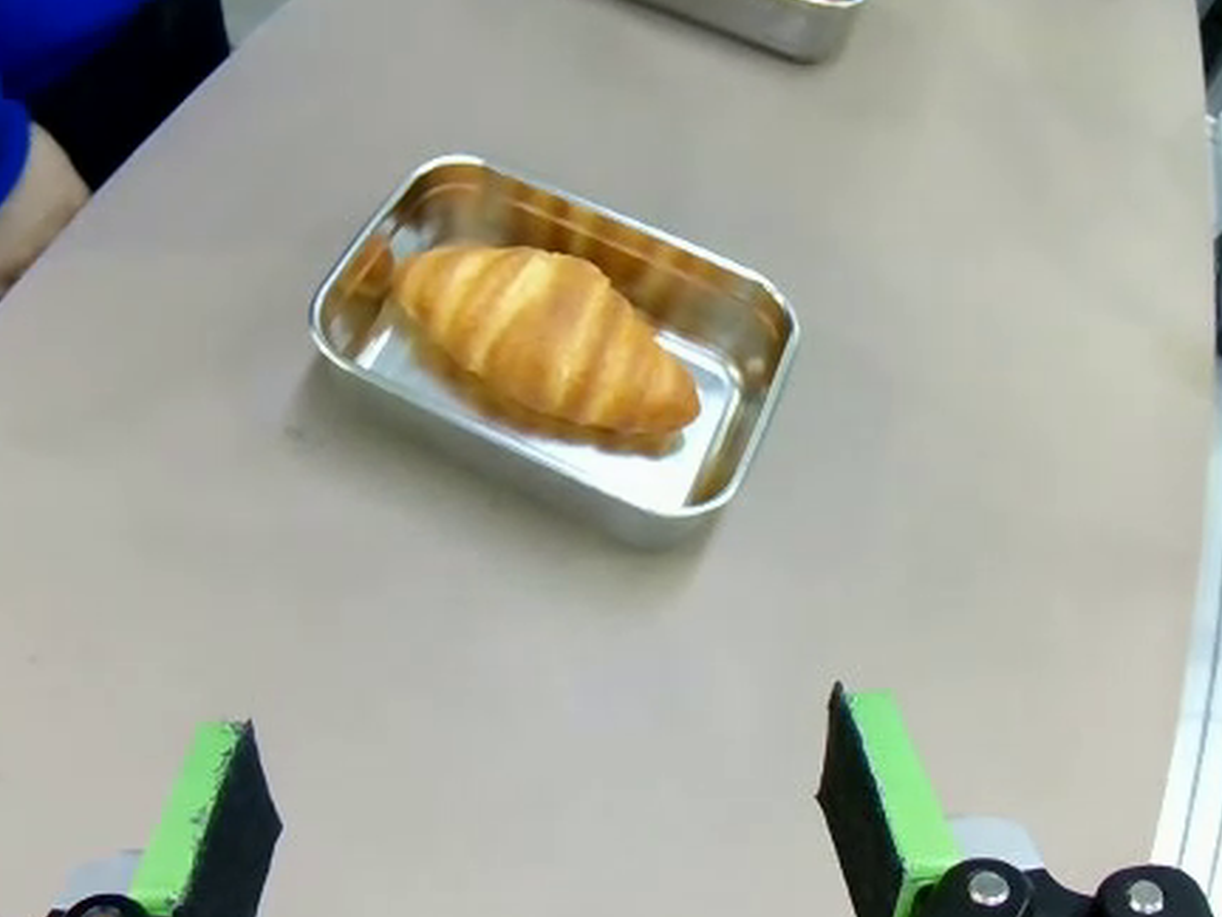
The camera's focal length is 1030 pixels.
the croissant at <533, 318> width across (centimeters) = 6.8
longest side of the croissant at <533, 318> (centimeters) = 13.5
spatial distance the tray at <722, 318> to the croissant at <533, 318> (centimeters) = 8.8
